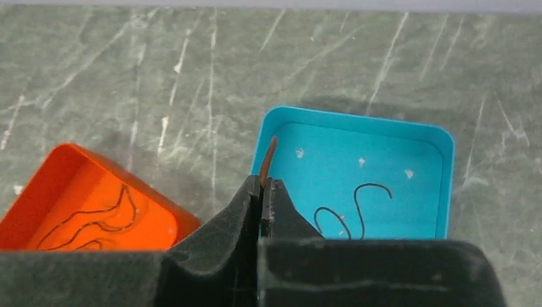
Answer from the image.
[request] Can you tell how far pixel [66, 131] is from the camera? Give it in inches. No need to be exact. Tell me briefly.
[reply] Depth: 20 inches.
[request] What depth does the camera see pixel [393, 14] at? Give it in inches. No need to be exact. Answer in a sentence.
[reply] The camera is 18 inches from pixel [393, 14].
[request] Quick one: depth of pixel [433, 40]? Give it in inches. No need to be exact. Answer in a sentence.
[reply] It's about 17 inches away.
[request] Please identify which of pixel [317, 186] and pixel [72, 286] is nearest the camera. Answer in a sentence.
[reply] Pixel [72, 286] is closer to the camera.
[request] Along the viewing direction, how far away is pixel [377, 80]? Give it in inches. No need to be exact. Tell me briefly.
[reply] Approximately 17 inches.
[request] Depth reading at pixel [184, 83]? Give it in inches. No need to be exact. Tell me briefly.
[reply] About 19 inches from the camera.
